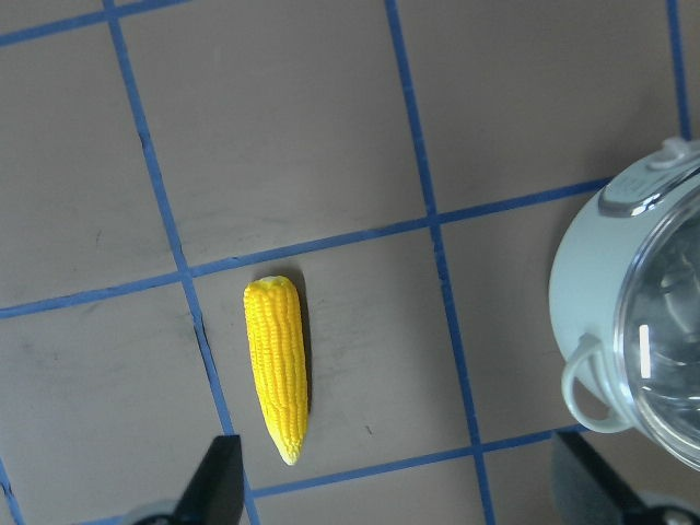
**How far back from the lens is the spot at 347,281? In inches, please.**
19.1 in.

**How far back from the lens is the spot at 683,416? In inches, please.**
14.9 in.

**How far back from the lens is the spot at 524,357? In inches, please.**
19.6 in.

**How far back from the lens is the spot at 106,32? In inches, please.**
17.5 in.

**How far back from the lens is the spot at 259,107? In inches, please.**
17.9 in.

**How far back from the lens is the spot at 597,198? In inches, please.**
16.0 in.

